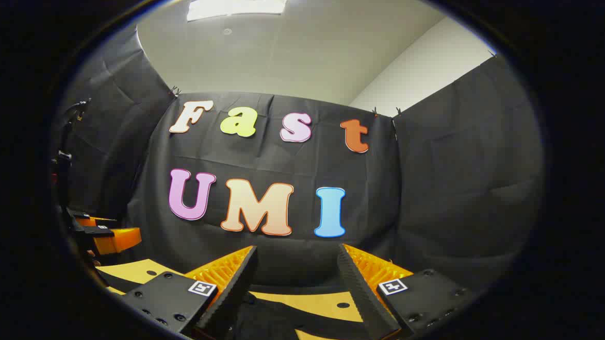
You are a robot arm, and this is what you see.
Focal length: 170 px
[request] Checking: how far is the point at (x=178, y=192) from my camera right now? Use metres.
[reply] 0.717 m
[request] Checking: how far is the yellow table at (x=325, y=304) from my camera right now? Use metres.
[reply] 0.485 m
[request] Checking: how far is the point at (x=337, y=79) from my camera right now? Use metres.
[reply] 2.392 m
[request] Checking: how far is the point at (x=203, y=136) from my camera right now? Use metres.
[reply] 0.881 m
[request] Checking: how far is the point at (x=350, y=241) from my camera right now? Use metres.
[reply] 0.784 m
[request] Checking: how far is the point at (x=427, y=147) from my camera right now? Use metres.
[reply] 0.831 m
